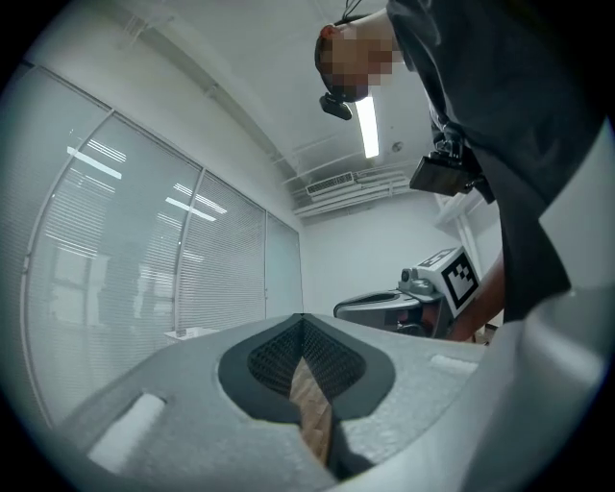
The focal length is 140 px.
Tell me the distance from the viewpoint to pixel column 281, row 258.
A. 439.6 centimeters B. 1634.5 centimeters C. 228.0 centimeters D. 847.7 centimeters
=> C
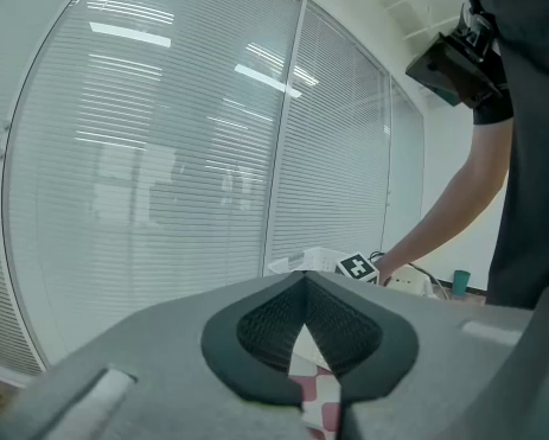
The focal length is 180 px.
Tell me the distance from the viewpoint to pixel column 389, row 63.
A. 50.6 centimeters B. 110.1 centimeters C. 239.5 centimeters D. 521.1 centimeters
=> B
